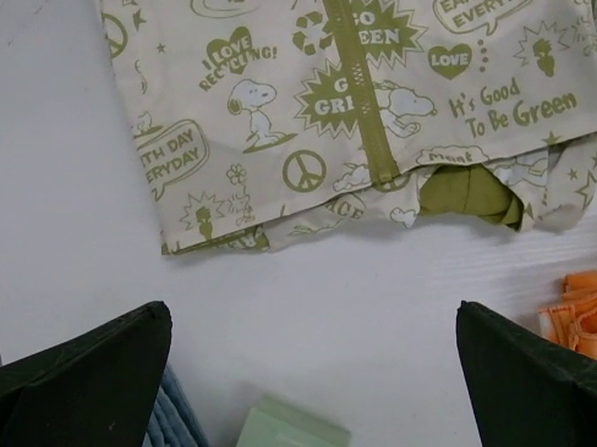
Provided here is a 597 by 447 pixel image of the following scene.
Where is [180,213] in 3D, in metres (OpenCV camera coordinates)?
(-0.084, -0.007, 0.351)

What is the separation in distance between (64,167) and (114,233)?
0.073 meters

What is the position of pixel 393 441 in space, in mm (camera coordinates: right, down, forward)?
(72, 167, 350)

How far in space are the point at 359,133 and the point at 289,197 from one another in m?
0.066

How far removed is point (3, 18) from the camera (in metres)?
0.443

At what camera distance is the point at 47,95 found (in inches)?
16.93

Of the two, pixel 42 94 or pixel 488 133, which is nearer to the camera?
pixel 488 133

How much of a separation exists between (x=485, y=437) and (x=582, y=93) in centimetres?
26.3

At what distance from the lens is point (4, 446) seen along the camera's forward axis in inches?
2.97

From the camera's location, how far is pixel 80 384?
0.322 ft

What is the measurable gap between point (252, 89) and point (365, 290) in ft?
0.549

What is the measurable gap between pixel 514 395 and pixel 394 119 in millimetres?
260

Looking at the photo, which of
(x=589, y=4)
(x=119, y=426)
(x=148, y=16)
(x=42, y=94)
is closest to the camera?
(x=119, y=426)

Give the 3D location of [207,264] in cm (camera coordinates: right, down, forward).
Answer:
(-7.3, 3.4, 39.0)

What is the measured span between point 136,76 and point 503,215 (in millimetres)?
276

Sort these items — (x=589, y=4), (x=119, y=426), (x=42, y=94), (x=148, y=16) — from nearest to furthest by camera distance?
1. (x=119, y=426)
2. (x=589, y=4)
3. (x=148, y=16)
4. (x=42, y=94)

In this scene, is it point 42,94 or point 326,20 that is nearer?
point 326,20

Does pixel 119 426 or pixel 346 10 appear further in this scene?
pixel 346 10

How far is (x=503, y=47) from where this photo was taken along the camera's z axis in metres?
0.320

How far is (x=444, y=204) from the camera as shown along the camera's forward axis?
0.320 metres

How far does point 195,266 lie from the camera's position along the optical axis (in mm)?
392

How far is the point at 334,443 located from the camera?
0.333 meters

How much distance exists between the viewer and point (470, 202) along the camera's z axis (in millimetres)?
320
